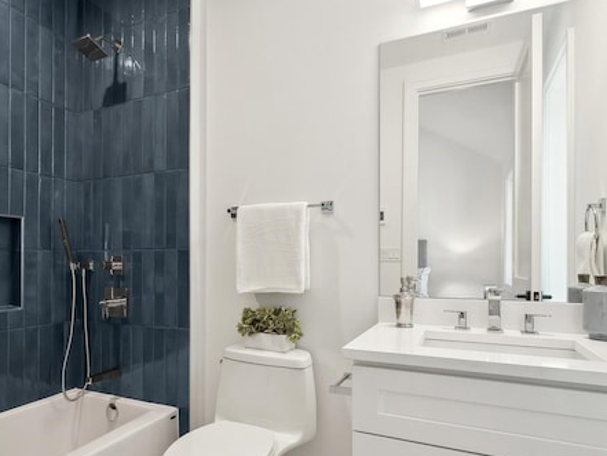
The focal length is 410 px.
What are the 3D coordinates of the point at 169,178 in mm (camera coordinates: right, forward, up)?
(-668, 2004, 242)

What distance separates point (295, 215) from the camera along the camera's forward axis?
5.77 ft

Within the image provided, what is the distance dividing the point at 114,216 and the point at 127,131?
46cm

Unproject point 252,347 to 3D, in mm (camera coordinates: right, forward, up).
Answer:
(-228, 1759, -530)

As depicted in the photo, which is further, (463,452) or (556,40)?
(556,40)

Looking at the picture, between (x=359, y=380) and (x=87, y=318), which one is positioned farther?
(x=87, y=318)

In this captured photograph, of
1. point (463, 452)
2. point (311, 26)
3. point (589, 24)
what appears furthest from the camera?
point (311, 26)

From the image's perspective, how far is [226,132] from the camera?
6.64ft

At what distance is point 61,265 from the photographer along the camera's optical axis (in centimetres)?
213

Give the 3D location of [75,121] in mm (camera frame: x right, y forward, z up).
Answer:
(-1285, 2245, 590)

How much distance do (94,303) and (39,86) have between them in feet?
3.82

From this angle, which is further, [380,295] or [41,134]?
[41,134]

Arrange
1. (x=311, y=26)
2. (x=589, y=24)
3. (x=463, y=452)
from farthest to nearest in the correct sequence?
(x=311, y=26) > (x=589, y=24) > (x=463, y=452)

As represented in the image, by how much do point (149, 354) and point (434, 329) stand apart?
1.38 m

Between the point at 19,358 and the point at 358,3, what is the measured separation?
7.44ft

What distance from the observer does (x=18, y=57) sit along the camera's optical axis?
1.97m

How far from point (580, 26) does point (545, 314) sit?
3.33ft

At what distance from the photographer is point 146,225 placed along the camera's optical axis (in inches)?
80.7

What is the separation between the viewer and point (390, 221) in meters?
1.71

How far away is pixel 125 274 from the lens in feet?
6.82

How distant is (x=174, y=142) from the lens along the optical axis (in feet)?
6.59

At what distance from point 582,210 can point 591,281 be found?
251 millimetres

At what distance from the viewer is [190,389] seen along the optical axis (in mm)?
1909
